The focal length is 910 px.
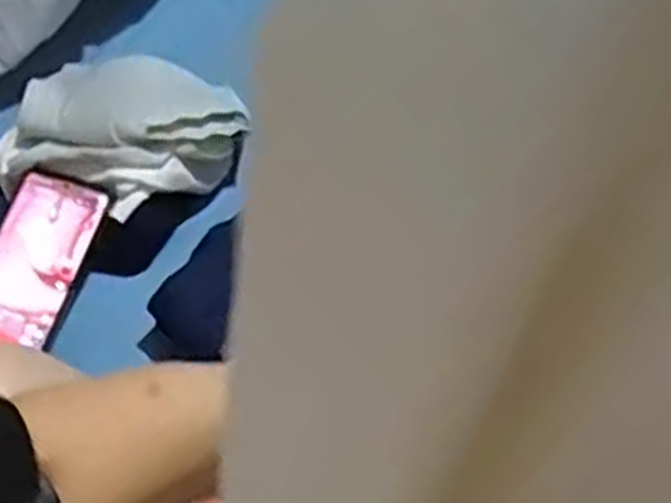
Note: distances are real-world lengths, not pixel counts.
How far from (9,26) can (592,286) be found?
2.481 feet

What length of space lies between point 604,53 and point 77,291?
0.619 m

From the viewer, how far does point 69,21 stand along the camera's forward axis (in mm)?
825

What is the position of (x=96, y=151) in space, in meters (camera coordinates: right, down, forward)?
(-0.185, -0.077, 0.702)

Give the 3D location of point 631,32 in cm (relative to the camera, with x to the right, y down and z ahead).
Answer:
(4.0, -3.0, 12.2)

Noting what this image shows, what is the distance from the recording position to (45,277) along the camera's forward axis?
69.3 cm

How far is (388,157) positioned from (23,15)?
742 millimetres

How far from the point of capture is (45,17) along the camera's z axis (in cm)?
80.1

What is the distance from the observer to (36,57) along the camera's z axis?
0.821 metres

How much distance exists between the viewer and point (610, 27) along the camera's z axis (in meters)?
0.121

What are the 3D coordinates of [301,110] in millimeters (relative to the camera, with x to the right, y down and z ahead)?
(-5, -22, 140)

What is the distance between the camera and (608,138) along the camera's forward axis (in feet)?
0.430

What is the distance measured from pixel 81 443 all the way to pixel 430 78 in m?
0.218

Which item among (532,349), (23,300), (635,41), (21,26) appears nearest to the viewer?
(635,41)

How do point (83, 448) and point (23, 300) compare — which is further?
point (23, 300)

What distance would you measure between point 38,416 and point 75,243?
404mm

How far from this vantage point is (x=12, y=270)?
2.311ft

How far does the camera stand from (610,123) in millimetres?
130

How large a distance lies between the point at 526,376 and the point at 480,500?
3.0cm

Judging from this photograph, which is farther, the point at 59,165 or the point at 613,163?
the point at 59,165

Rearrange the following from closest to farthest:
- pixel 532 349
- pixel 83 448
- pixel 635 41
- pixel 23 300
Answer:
1. pixel 635 41
2. pixel 532 349
3. pixel 83 448
4. pixel 23 300

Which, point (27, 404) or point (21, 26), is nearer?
point (27, 404)

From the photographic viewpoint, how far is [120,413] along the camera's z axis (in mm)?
309
